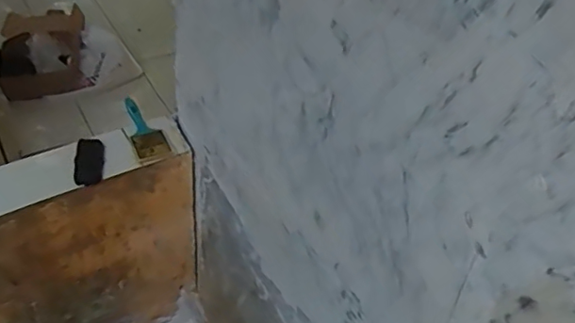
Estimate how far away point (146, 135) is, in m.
1.156
